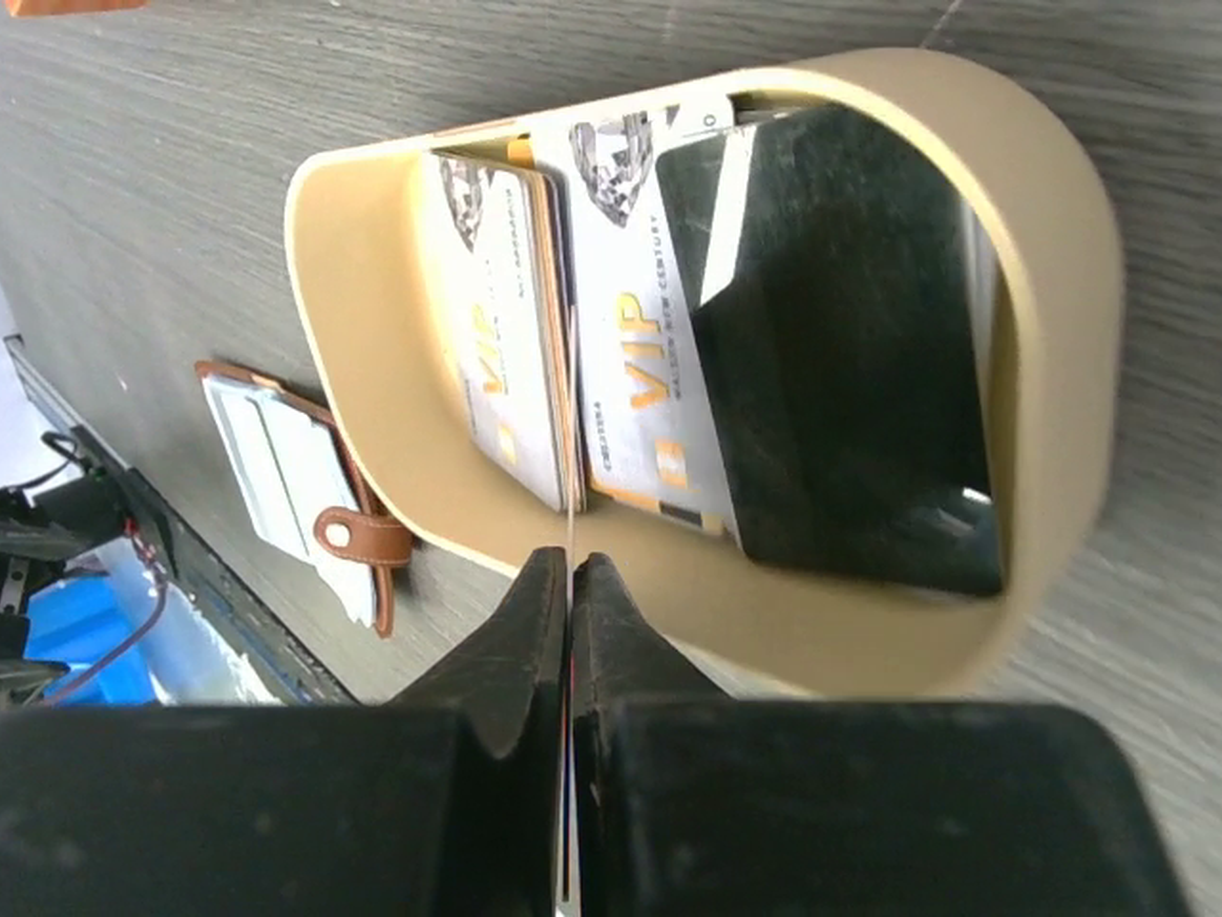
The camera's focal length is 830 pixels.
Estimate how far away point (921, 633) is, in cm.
14.4
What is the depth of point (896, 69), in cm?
11.1
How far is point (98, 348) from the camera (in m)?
0.603
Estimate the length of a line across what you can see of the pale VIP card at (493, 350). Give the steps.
Real size ≈ 8.1 cm
Opposite edges: (480, 161), (501, 464)
Apparent size = √((501 − 480)² + (464 − 161)²) = 304 px
